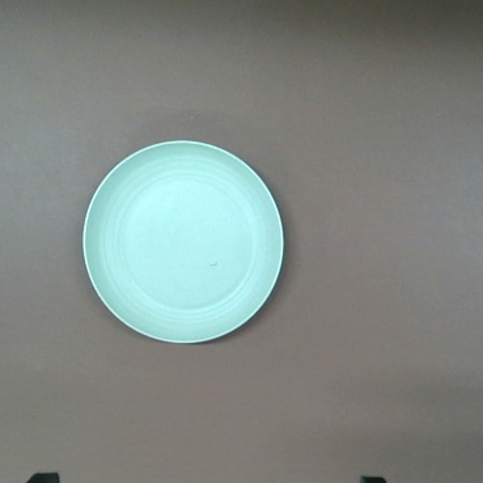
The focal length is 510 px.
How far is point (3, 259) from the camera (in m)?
0.608
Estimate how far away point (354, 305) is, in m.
0.600
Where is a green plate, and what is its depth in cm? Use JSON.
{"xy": [185, 242], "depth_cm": 59.1}
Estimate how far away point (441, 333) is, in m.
0.600
